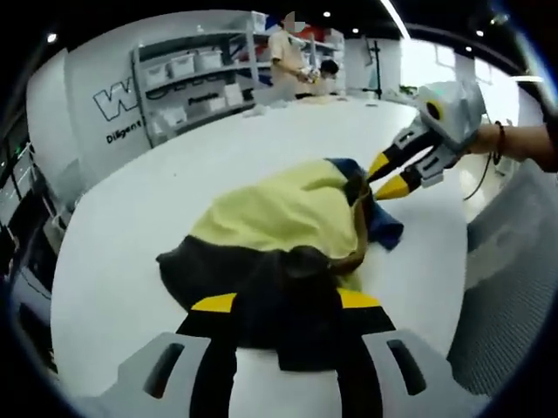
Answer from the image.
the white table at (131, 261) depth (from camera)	20.5 cm.
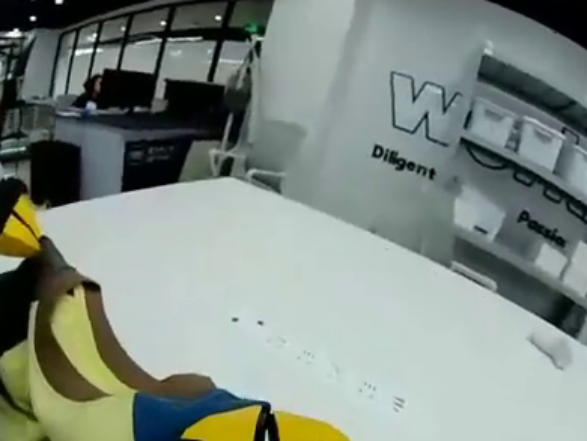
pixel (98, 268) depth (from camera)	39.6 cm.
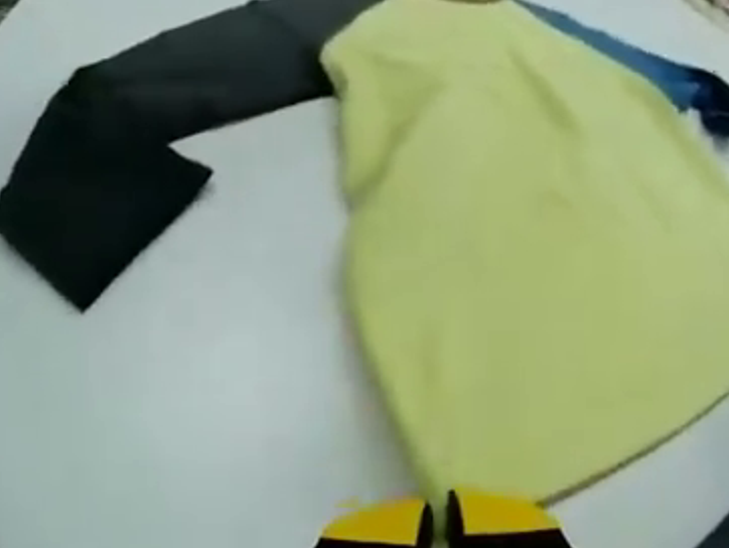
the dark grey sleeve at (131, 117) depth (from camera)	20.7 cm.
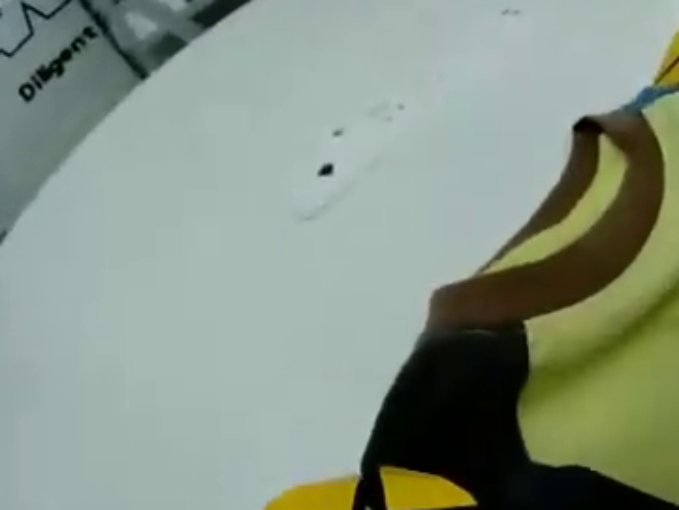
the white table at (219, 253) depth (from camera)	23.4 cm.
